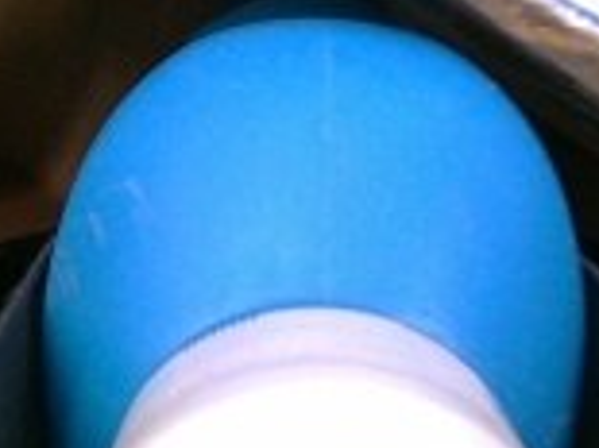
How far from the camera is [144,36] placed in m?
0.228

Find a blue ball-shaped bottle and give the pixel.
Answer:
(318, 237)

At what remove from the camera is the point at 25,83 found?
230mm

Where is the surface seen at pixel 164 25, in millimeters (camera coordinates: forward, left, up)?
(228, 37, 53)

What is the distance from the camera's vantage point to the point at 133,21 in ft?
0.745

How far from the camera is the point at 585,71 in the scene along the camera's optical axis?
0.237 ft

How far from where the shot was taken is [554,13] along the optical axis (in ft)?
0.228

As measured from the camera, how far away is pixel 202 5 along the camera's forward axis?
227 mm

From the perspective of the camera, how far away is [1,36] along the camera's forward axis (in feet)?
0.739

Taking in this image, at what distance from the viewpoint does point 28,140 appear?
23.5 centimetres
